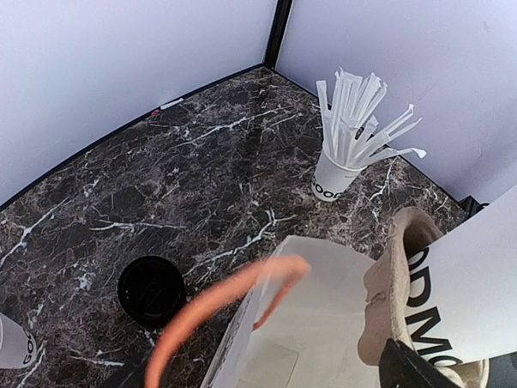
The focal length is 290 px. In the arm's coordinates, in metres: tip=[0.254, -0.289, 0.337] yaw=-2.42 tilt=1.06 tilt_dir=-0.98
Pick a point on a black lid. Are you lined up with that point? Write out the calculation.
Black lid: at (151, 285)
Spot straight below the gripper: (223, 384)
Gap right in the picture ≈ -0.104 m
Gap up in the picture ≈ 0.119 m
Picture right, in the arm's axes = (cos(yaw), sin(yaw)) = (cos(-2.42), sin(-2.42)) = (-0.751, -0.661)
Picture up, in the arm's axes = (-sin(yaw), cos(yaw)) = (0.661, -0.751)
Move = gap right × picture right + gap up × picture up = -0.104 × (-0.751, -0.661) + 0.119 × (0.661, -0.751) = (0.157, -0.021) m
New position = tip + move = (0.254, -0.289) + (0.157, -0.021) = (0.411, -0.310) m
Length of the move = √(0.157² + (-0.021)²) = 0.158 m
Lined up (within 0.02 m)? 0.158 ≥ 0.02, so no
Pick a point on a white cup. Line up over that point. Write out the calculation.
White cup: at (477, 306)
Spot straight below the gripper: (223, 384)
Gap right in the picture ≈ 0.078 m
Gap up in the picture ≈ 0.010 m
Picture right, in the arm's axes = (cos(yaw), sin(yaw)) = (cos(-2.42), sin(-2.42)) = (-0.751, -0.661)
Picture up, in the arm's axes = (-sin(yaw), cos(yaw)) = (0.661, -0.751)
Move = gap right × picture right + gap up × picture up = 0.078 × (-0.751, -0.661) + 0.010 × (0.661, -0.751) = (-0.052, -0.059) m
New position = tip + move = (0.254, -0.289) + (-0.052, -0.059) = (0.202, -0.348) m
Length of the move = √((-0.052)² + (-0.059)²) = 0.079 m
Lined up before moving (within 0.02 m)? 0.079 ≥ 0.02, so no
